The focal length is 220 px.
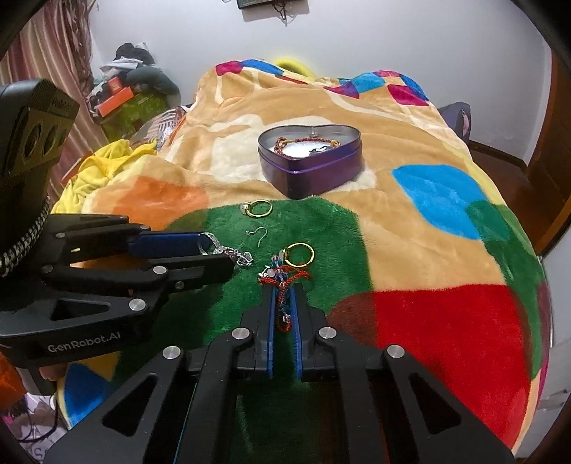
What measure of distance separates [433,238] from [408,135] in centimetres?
17.4

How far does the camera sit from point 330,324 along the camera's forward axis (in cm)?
10.4

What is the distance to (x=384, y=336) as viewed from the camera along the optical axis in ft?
0.30

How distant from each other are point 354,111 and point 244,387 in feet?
1.08

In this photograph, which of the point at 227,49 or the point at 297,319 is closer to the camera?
the point at 297,319

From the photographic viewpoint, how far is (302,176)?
0.517 feet

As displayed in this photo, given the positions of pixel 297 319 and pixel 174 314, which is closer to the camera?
pixel 297 319

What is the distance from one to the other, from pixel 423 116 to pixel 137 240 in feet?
2.13

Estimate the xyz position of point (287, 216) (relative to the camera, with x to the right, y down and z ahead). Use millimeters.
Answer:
(7, -15, 161)

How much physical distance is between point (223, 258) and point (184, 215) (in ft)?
0.28

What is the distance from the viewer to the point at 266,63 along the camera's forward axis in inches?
23.86

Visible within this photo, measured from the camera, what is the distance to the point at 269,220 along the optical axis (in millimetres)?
163

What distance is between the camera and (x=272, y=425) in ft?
0.24

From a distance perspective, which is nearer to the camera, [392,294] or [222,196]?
[392,294]

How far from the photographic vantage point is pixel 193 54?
3.635ft

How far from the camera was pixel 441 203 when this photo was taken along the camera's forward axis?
0.14 m

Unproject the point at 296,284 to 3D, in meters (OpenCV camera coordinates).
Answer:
(0.010, 0.026, 0.115)

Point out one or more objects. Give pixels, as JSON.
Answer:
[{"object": "red beaded cord bracelet", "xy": [285, 284]}]
